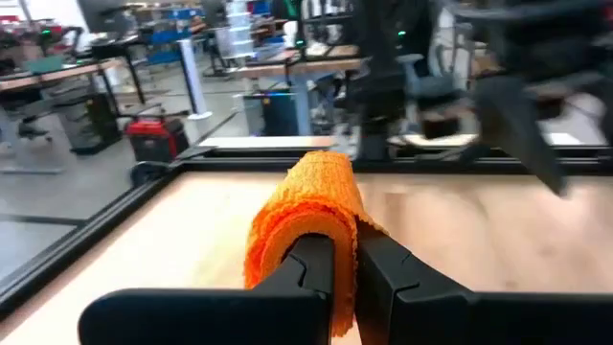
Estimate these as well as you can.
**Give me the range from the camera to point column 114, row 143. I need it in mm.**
3570

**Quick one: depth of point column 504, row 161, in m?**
0.478

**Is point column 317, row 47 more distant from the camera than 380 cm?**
no

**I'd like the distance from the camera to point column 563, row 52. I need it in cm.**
19.7

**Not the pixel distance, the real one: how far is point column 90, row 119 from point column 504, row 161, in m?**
3.902

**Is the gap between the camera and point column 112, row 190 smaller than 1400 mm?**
no

